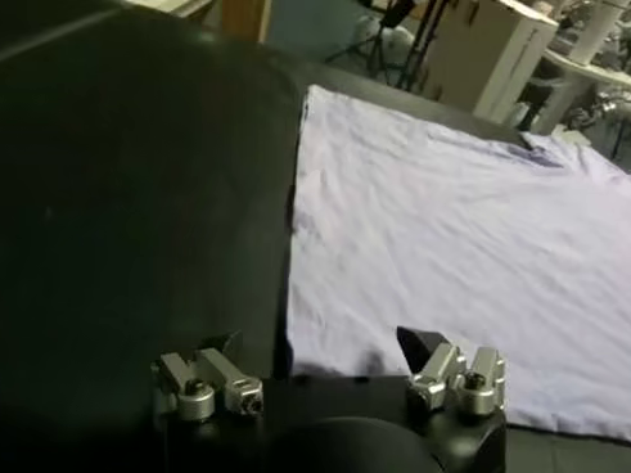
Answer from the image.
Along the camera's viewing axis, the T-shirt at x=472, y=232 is 37.8 centimeters out.
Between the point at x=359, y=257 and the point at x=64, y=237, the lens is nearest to the point at x=64, y=237.
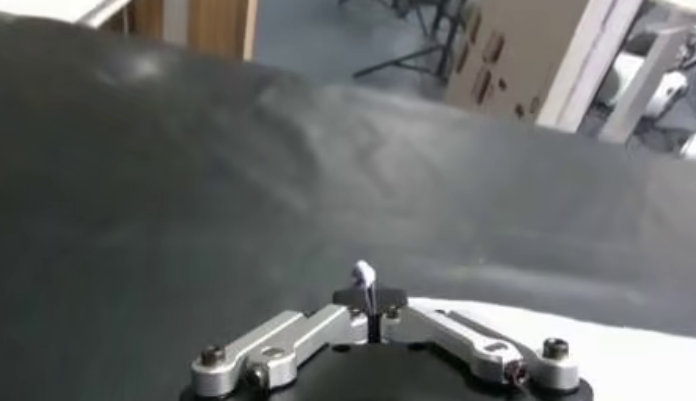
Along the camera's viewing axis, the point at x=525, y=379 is 16.0 centimeters out.
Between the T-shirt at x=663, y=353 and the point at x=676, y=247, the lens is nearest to the T-shirt at x=663, y=353.
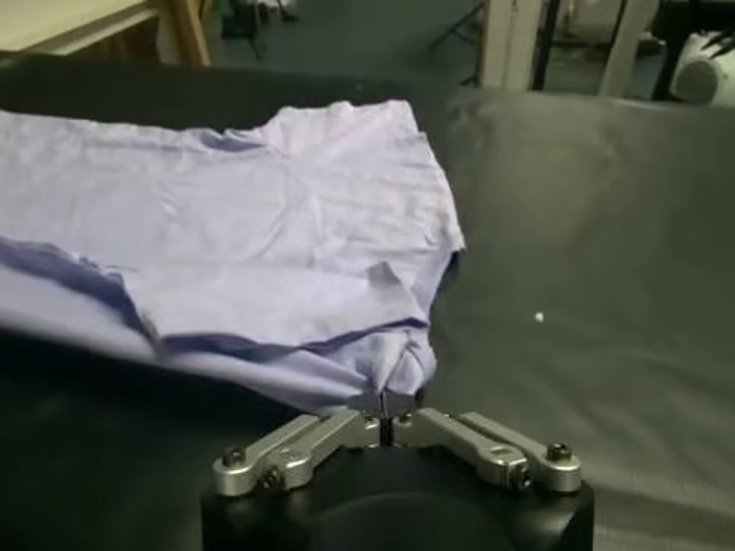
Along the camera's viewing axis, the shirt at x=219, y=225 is 37.3 centimeters out.
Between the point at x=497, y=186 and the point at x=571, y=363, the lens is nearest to the point at x=571, y=363.
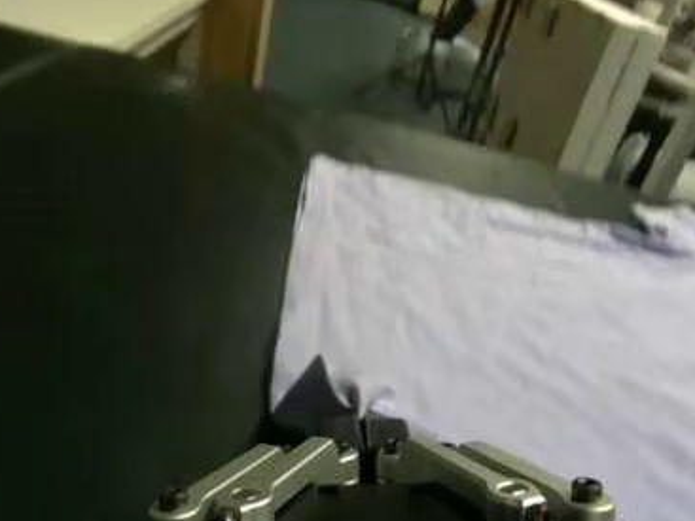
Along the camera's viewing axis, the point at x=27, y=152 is 44.6 centimeters out.
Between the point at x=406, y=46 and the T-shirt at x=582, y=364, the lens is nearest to the T-shirt at x=582, y=364.
